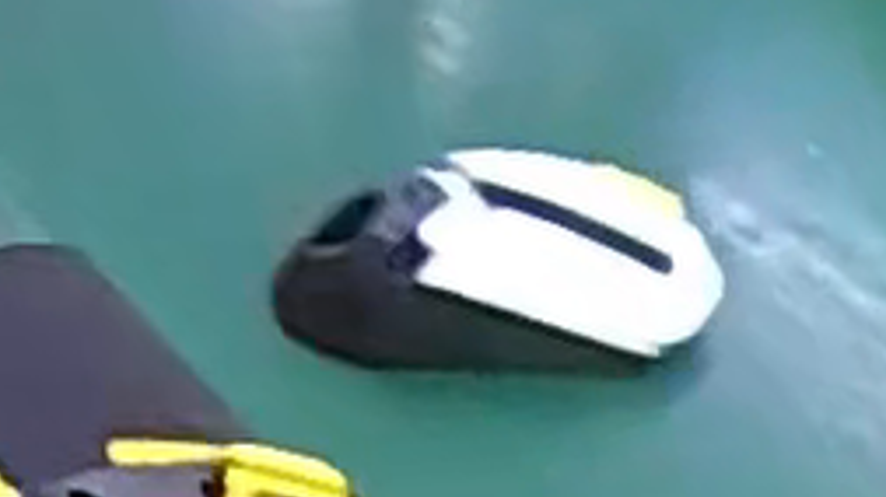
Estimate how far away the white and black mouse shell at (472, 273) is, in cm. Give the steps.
Endpoints: (271, 281), (725, 281)
True size ≈ 12.5 cm
Size in the image = 725 - 271 = 454 px
Focal length ≈ 2540 px
Distance = focal length × true size / size in the image = 2540 × 12.5 / 454 = 69.9 cm
